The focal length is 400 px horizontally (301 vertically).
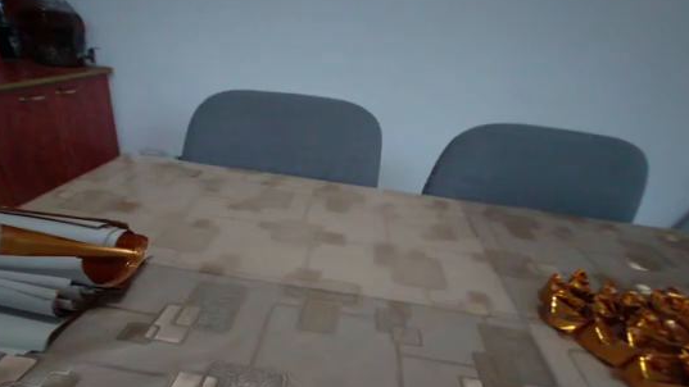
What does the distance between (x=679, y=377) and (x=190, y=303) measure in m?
0.459

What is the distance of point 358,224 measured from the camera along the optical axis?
0.622 meters

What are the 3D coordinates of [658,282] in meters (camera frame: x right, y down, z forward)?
(0.431, 0.169, 0.598)

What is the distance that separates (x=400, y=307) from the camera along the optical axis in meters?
0.428

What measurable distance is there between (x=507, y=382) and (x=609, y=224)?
0.592m

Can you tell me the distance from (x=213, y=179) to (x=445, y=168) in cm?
44.9

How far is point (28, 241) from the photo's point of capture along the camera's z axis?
37.1 cm

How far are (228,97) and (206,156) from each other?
150 mm

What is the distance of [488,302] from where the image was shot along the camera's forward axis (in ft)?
1.545

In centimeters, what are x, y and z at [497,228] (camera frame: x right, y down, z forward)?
(25.1, 8.3, 70.5)

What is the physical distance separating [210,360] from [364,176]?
646 mm

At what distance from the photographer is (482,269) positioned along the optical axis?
554 mm

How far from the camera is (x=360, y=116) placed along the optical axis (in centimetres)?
86.8

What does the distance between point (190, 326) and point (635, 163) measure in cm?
92.0

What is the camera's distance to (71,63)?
1525mm

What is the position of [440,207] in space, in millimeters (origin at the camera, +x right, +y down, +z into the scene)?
(167, 37, 754)

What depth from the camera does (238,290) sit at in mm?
405

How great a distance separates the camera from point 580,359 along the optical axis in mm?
398
